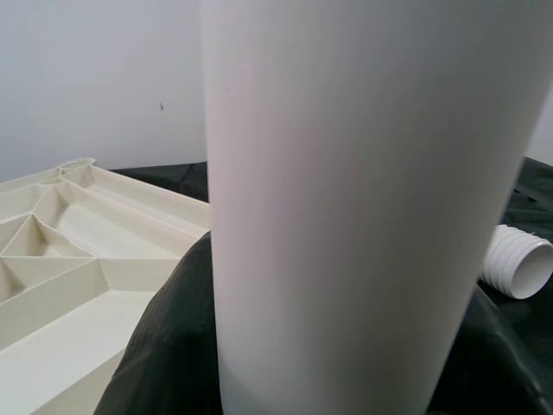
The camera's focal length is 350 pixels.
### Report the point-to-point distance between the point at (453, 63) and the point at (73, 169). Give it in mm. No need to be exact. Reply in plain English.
Just about 525 millimeters.

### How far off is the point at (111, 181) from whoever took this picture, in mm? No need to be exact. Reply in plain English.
About 442 millimeters from the camera.

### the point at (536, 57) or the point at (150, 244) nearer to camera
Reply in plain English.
Pretty sure it's the point at (536, 57).

